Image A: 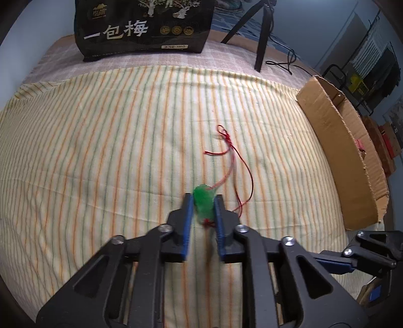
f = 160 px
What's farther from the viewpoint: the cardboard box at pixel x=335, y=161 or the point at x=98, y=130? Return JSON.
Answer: {"answer": "cardboard box at pixel x=335, y=161"}
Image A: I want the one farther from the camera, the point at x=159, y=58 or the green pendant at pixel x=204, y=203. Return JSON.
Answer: {"answer": "point at x=159, y=58"}
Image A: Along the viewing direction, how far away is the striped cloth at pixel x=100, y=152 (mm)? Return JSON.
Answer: {"answer_mm": 120}
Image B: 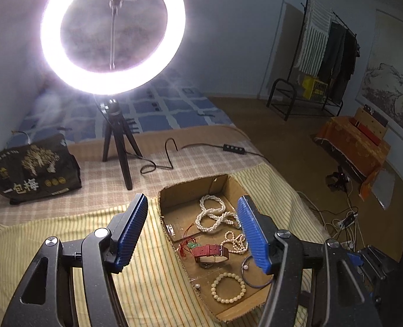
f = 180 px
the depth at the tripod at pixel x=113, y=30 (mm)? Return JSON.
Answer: {"answer_mm": 212}
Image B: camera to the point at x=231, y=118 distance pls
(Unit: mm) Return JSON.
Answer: {"answer_mm": 1575}
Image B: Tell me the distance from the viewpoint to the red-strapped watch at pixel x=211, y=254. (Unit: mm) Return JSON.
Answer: {"answer_mm": 258}
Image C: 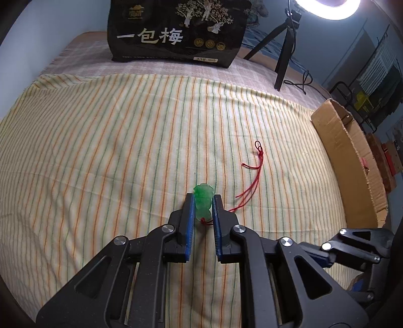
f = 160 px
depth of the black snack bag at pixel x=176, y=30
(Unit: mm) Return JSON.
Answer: {"answer_mm": 190}
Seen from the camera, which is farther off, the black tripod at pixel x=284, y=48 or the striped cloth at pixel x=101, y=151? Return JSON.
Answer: {"answer": "black tripod"}
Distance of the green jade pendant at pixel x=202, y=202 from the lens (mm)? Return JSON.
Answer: {"answer_mm": 115}
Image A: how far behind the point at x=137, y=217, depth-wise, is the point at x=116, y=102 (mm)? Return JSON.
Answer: {"answer_mm": 40}
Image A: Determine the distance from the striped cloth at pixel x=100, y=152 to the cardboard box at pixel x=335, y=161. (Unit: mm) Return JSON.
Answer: {"answer_mm": 296}
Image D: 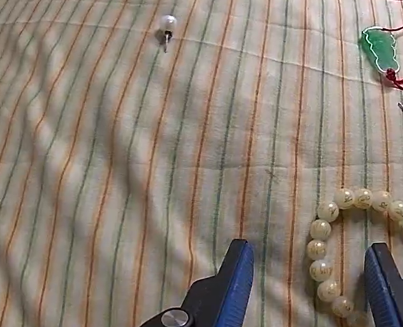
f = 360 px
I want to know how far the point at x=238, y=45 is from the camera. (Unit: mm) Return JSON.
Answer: {"answer_mm": 155}
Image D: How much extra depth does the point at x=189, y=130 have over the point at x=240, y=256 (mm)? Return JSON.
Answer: {"answer_mm": 31}
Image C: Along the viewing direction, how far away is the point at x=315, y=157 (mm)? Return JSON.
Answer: {"answer_mm": 203}
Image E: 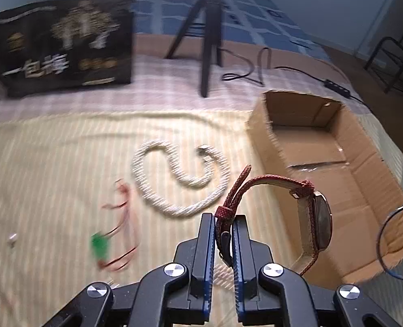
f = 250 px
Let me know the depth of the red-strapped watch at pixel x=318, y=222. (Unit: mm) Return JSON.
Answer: {"answer_mm": 114}
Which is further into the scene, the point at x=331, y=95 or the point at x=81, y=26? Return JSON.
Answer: {"answer": "point at x=331, y=95"}
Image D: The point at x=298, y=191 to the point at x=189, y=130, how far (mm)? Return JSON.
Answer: {"answer_mm": 48}
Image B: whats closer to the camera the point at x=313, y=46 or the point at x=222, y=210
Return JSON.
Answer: {"answer": "point at x=222, y=210"}
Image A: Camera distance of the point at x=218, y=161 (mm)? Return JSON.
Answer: {"answer_mm": 143}
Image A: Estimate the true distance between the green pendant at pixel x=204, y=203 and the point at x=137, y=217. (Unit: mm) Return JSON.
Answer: {"answer_mm": 54}
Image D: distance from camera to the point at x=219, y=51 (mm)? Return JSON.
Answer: {"answer_mm": 154}
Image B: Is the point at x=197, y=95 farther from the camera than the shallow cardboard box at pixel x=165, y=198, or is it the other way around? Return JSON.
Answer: {"answer": "point at x=197, y=95"}
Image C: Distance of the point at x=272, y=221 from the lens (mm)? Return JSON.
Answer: {"answer_mm": 136}
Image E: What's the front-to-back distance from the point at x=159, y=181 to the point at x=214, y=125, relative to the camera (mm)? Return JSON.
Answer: {"answer_mm": 66}
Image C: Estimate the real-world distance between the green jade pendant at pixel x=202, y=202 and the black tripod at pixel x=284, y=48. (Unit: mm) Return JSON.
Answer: {"answer_mm": 347}
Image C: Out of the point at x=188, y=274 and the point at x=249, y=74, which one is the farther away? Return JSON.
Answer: {"answer": "point at x=249, y=74"}
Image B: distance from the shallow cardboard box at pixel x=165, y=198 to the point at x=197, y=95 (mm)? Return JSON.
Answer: {"answer_mm": 768}
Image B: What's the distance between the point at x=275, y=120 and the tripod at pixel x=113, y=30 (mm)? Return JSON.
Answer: {"answer_mm": 1756}
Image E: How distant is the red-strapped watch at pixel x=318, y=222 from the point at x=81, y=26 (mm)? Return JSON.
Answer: {"answer_mm": 364}
